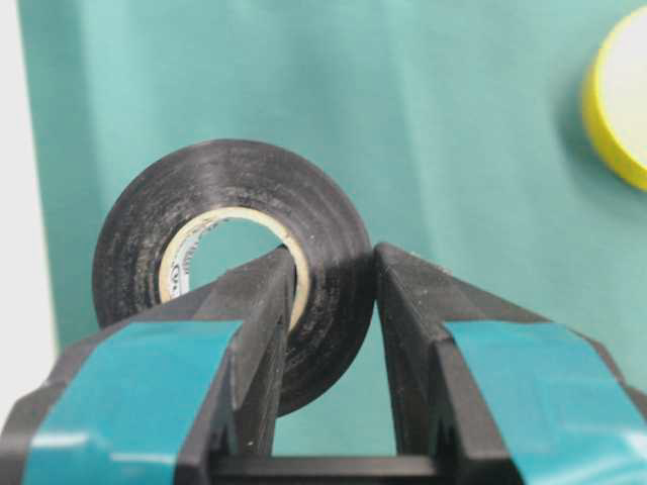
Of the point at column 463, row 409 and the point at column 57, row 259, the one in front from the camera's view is the point at column 463, row 409.
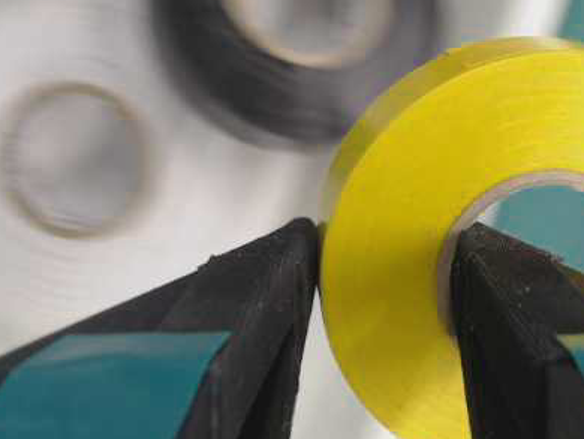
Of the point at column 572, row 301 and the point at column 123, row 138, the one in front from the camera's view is the point at column 572, row 301.
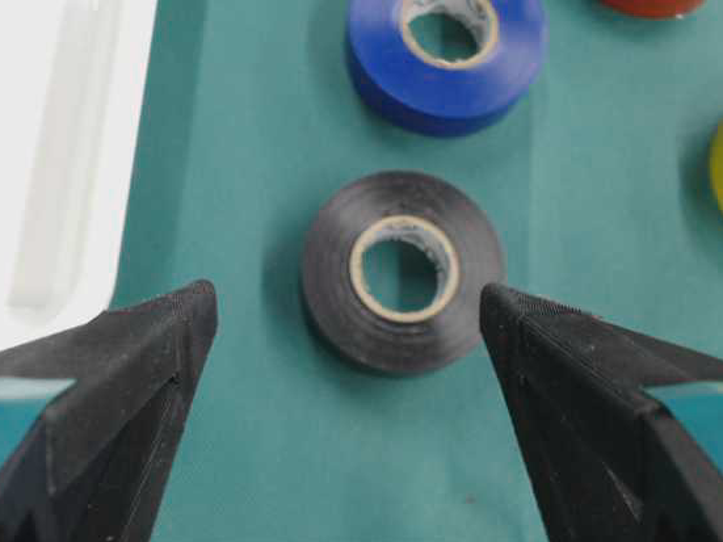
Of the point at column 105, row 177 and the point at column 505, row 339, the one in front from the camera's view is the point at column 505, row 339.
